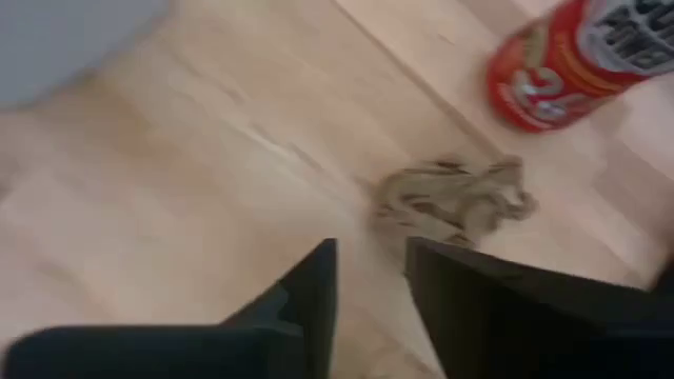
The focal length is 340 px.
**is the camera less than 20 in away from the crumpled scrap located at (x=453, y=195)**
Yes.

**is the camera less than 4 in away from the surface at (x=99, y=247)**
No.

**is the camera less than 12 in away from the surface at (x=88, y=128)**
Yes.

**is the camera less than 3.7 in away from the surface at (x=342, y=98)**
No.

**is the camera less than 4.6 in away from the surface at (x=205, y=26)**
No.

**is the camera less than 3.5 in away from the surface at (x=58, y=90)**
No.

